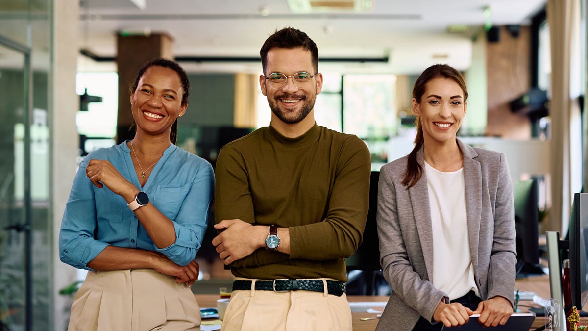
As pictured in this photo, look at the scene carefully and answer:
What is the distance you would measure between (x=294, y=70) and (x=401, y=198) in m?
0.52

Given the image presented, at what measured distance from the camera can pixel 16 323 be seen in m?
4.23

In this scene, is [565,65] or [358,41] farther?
[358,41]

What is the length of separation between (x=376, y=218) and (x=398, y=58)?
400 inches

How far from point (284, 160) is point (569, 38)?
15.9ft

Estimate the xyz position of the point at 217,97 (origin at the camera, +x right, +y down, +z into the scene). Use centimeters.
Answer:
(-190, -170, 1412)

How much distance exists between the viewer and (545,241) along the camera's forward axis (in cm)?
479

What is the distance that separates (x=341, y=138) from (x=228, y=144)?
360mm

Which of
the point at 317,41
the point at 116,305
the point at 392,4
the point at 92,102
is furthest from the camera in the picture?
the point at 317,41

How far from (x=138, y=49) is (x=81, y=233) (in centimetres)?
825

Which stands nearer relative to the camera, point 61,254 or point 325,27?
point 61,254

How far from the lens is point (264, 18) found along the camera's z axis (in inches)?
328

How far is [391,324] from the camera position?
175 centimetres

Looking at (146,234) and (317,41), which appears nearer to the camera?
(146,234)

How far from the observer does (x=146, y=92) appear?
6.08 ft

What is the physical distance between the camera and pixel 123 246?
1764 millimetres

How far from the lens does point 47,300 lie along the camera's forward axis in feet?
14.6

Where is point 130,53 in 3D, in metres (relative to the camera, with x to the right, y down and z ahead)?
(-2.75, -1.88, 9.50)

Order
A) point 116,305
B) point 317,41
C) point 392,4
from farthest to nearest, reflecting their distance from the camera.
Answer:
point 317,41, point 392,4, point 116,305

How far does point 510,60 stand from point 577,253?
24.8 ft

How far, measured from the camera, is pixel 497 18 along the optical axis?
8094 mm

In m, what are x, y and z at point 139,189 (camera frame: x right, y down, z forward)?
(-0.49, 0.08, 1.81)

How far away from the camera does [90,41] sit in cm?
1036
